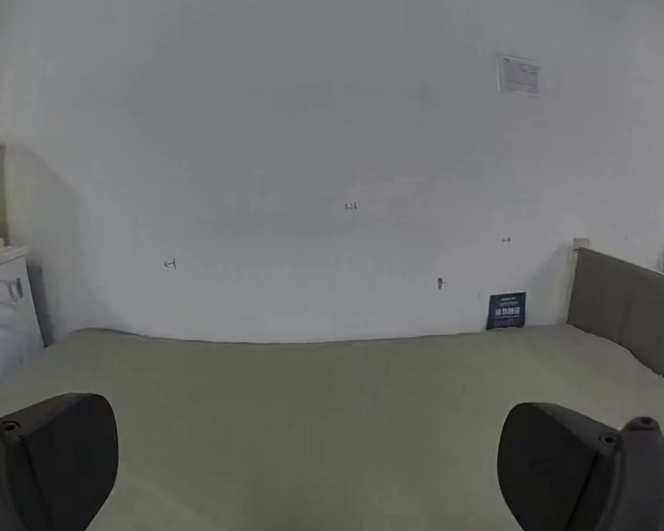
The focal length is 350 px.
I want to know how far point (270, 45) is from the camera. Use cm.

Approx. 101.2 centimetres

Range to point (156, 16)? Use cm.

Approx. 94.7 centimetres

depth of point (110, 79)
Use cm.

Approx. 99.3 centimetres

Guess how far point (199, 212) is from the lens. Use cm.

Approx. 113.9 centimetres

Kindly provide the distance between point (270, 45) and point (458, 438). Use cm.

Approx. 127.2 centimetres

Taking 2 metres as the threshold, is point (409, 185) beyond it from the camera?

No

